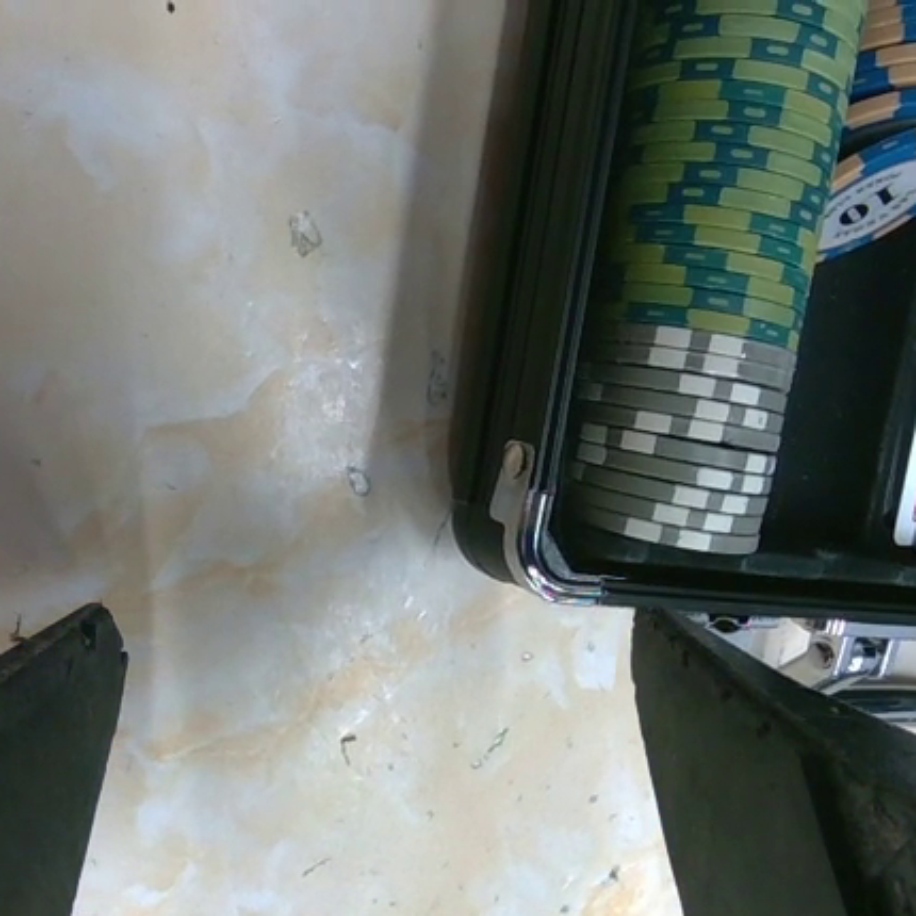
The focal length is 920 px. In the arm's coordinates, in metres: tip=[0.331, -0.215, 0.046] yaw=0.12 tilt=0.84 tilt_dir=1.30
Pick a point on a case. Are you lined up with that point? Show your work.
Case: at (827, 569)
Spot straight below the gripper: (309, 593)
Offset right in the picture ≈ 0.097 m
Offset up in the picture ≈ 0.003 m
Picture right, in the arm's axes = (cos(yaw), sin(yaw)) = (cos(0.12), sin(0.12)) = (0.993, 0.120)
Picture up, in the arm's axes = (-sin(yaw), cos(yaw)) = (-0.120, 0.993)
Move = offset right × picture right + offset up × picture up = 0.097 × (0.993, 0.120) + 0.003 × (-0.120, 0.993) = (0.096, 0.015) m
New position = tip + move = (0.331, -0.215) + (0.096, 0.015) = (0.427, -0.200) m
Distance to move = √(0.096² + 0.015²) = 0.097 m
Lined up (within 0.02 m)? 0.097 ≥ 0.02, so no
